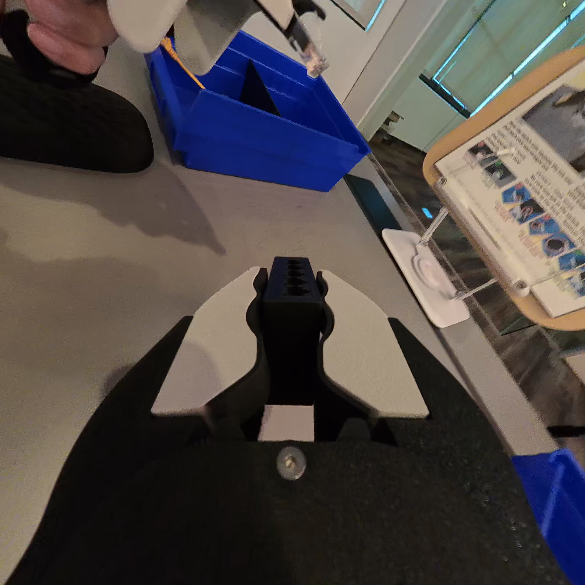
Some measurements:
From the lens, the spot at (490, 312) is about 250.4 centimeters away.
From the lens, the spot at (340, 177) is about 44.2 centimeters away.
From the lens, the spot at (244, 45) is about 38.3 centimeters away.
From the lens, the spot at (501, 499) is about 4.8 centimeters away.
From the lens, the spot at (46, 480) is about 14.3 centimeters away.
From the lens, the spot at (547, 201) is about 33.1 centimeters away.
